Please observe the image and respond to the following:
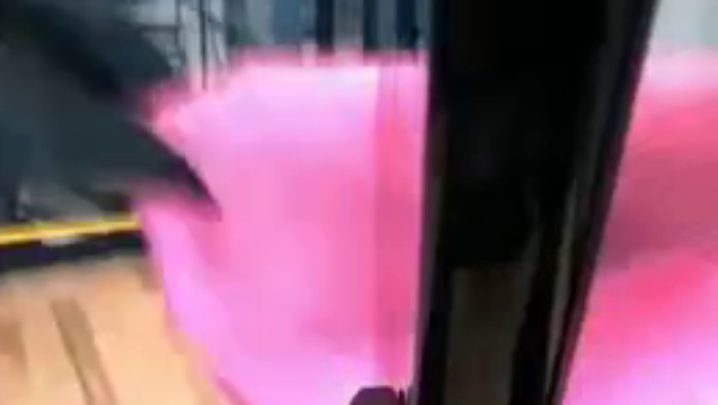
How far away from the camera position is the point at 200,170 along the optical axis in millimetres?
182

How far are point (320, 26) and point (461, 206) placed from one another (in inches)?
113.13

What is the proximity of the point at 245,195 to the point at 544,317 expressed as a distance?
123 mm

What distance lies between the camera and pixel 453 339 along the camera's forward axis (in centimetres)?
6.4

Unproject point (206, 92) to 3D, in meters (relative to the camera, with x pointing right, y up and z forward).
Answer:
(-0.031, 0.022, 0.184)

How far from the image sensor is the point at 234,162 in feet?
0.589

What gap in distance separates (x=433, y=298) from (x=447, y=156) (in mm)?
11

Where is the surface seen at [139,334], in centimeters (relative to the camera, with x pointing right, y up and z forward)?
(-14.7, -8.9, 60.0)

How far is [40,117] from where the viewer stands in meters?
0.179

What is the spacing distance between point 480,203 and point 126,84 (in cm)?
14.1

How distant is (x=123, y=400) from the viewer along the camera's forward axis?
533 millimetres

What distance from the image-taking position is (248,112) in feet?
0.585

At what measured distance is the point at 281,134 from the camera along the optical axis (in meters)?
0.175

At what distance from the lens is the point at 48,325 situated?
0.607 metres

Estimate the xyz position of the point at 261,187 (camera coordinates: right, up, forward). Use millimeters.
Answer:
(-19, 3, 178)

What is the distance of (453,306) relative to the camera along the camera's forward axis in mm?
63
